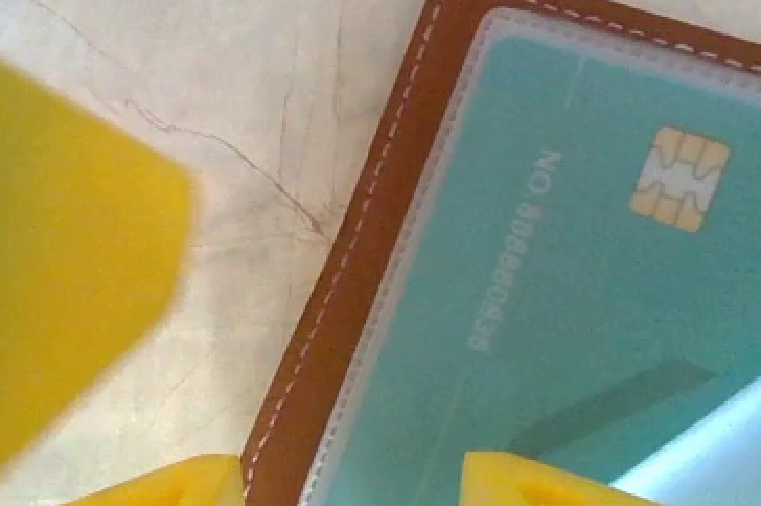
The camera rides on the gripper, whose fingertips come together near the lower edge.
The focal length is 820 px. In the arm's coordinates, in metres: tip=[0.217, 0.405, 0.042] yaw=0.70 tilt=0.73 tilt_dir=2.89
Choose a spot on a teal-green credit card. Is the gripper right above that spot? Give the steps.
Teal-green credit card: at (621, 291)
Spot straight below the gripper: (421, 460)
Error right in the image ≈ 0.028 m
Error up in the image ≈ 0.022 m
Image right, in the arm's axes = (cos(yaw), sin(yaw)) = (cos(0.70), sin(0.70)) = (0.765, 0.644)
Image up, in the arm's axes = (-sin(yaw), cos(yaw)) = (-0.644, 0.765)
Move = error right × image right + error up × image up = 0.028 × (0.765, 0.644) + 0.022 × (-0.644, 0.765) = (0.007, 0.035) m
New position = tip + move = (0.217, 0.405) + (0.007, 0.035) = (0.224, 0.440) m
Distance to move = √(0.007² + 0.035²) = 0.036 m
Lined up (within 0.02 m)? 0.036 ≥ 0.02, so no
